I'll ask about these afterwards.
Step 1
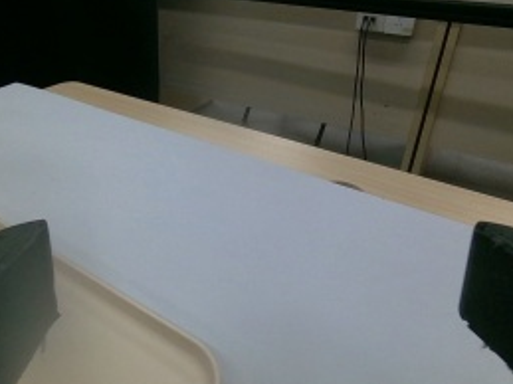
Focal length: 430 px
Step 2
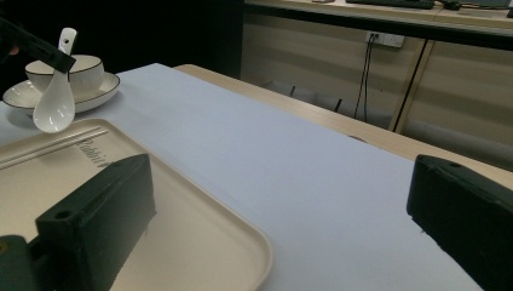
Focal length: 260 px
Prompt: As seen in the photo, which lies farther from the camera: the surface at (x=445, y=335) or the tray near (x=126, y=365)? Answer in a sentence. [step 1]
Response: Of the surface at (x=445, y=335) and the tray near (x=126, y=365), the one farther from the camera is the surface at (x=445, y=335).

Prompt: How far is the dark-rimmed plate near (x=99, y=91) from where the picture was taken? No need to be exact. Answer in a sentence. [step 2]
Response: The distance between the camera and the dark-rimmed plate near (x=99, y=91) comes out to 49 centimeters.

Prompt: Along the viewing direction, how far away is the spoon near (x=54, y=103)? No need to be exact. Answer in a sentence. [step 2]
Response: The camera is separated from the spoon near (x=54, y=103) by 32 centimeters.

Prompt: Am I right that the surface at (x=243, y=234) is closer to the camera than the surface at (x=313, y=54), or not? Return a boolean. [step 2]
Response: true

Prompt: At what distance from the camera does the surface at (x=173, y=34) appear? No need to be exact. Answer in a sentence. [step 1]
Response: Relative to the camera, the surface at (x=173, y=34) sits at a depth of 177 centimeters.

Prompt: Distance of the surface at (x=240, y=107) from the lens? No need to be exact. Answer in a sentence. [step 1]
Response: The surface at (x=240, y=107) is at a depth of 178 centimeters.

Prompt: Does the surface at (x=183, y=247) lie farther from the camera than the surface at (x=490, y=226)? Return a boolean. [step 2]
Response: true

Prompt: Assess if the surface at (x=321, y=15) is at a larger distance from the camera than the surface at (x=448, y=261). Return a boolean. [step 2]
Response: true

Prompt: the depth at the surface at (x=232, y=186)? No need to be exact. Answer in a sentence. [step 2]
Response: From the lens, the surface at (x=232, y=186) is about 31 centimeters away.

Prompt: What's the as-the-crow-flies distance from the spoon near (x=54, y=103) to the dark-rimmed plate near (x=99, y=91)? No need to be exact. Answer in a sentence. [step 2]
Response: The segment joining the spoon near (x=54, y=103) and the dark-rimmed plate near (x=99, y=91) has a length of 18 centimeters.

